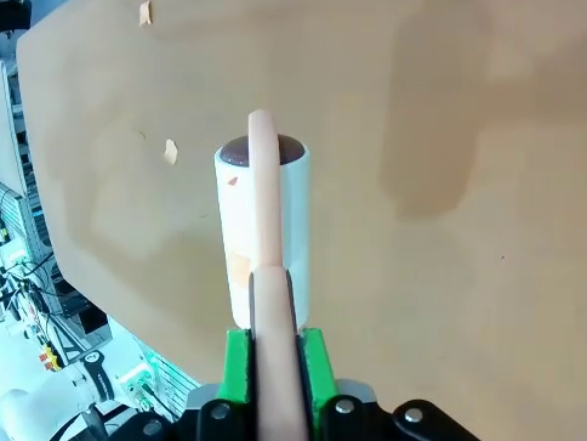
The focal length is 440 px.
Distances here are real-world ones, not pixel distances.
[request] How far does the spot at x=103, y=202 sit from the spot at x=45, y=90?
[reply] approx 11.2 in
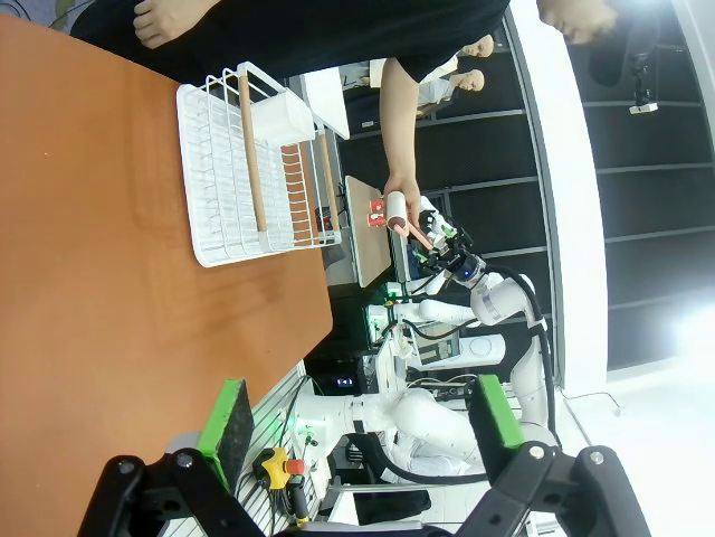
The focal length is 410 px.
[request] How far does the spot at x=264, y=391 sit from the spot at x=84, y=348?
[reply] approx 17.6 in
